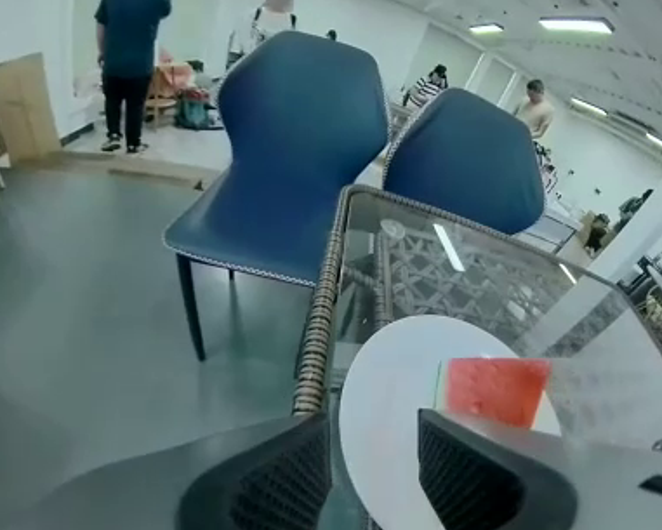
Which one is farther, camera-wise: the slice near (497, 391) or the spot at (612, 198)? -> the spot at (612, 198)
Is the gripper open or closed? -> The gripper is open, with a gap between its two fingers.
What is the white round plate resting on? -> The plate is resting on a glass-topped table with a woven edge.
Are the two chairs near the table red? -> No, they are blue.
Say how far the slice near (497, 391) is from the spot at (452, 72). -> roughly 6.563m
